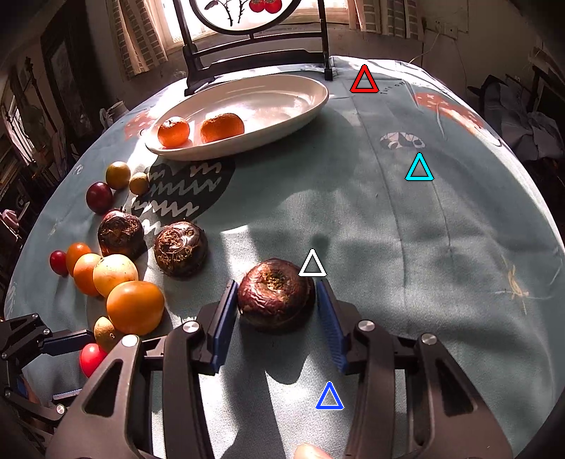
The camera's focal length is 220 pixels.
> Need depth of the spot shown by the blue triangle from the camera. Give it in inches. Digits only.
3.3
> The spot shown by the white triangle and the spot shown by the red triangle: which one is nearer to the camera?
spot shown by the white triangle
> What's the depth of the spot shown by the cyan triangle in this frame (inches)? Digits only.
6.2
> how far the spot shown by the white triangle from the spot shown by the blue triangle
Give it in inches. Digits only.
3.2
